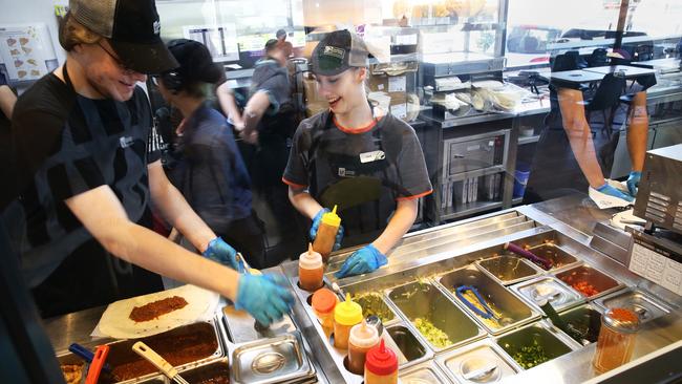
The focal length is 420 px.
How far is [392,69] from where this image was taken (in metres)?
3.14

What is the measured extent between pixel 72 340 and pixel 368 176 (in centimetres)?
118

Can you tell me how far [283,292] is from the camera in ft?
3.60

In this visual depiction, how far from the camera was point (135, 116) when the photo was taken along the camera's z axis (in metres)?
1.26

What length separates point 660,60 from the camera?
3.63m

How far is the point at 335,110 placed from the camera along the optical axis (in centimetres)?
177

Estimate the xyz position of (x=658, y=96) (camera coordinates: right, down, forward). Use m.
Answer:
(2.61, -0.79, 3.48)

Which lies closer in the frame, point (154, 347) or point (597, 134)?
point (154, 347)

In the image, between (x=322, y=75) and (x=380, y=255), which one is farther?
(x=322, y=75)

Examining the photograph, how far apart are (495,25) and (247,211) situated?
2972 mm

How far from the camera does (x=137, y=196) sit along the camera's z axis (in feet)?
4.20

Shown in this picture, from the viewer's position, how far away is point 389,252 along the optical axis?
154 cm

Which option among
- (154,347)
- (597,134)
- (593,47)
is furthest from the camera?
(593,47)

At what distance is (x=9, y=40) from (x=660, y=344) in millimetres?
1819

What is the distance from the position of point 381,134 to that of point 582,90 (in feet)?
5.17

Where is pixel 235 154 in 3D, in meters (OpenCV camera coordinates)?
(-0.52, -0.18, 2.09)

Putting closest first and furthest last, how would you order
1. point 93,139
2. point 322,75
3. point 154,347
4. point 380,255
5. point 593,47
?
point 93,139 < point 154,347 < point 380,255 < point 322,75 < point 593,47

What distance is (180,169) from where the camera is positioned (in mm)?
1758

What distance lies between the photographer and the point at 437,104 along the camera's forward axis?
3.38 meters

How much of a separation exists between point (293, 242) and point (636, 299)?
156 cm

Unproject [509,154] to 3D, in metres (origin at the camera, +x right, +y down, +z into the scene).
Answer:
(1.48, -0.33, 3.71)

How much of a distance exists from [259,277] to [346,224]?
0.84 meters
